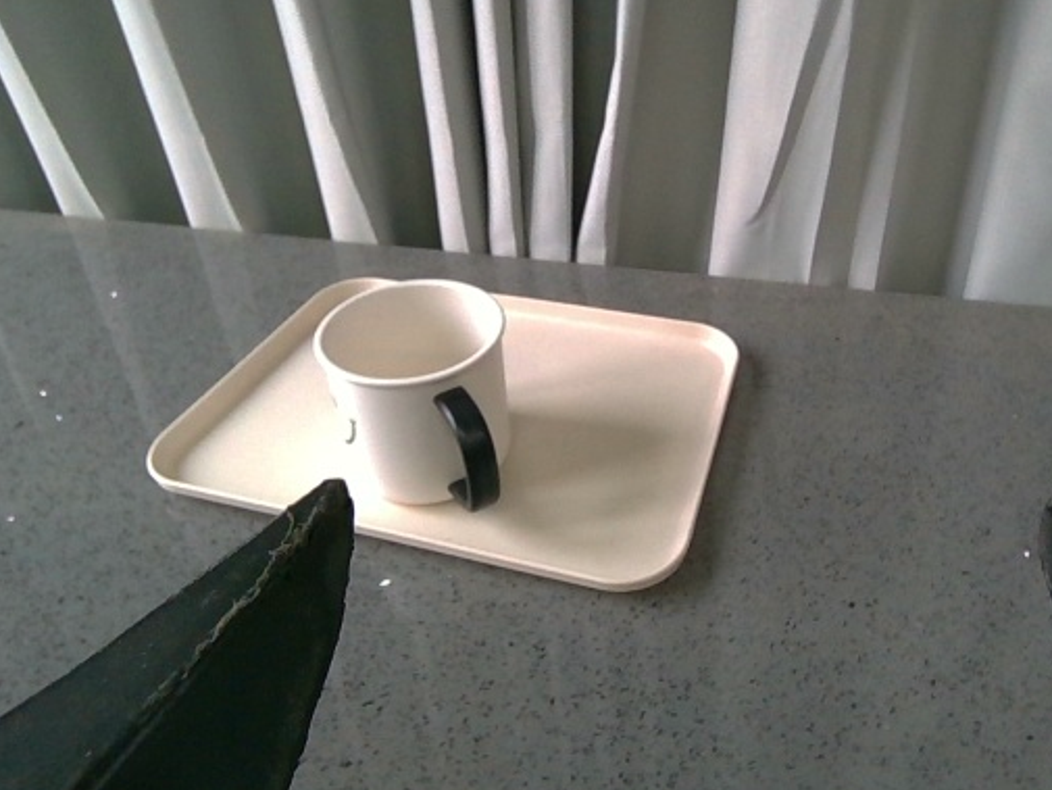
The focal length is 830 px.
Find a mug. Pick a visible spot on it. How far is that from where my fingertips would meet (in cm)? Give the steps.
Where the fingertips would meet: pixel (695, 508), depth ≈ 10.0 cm
Mug: pixel (409, 353), depth ≈ 46.7 cm
Ahead = object depth − fingertip depth = 46.7 − 10.0 = 36.7 cm
Right of the fingertips ≈ -13.2 cm
Down from the fingertips ≈ -0.5 cm
Distance = √(ahead² + right² + down²) = √(36.7² + (-13.2)² + (-0.5)²) = 39.0 cm
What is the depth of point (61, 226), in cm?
72.7
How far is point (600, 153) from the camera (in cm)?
59.6
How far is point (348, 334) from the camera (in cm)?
43.4
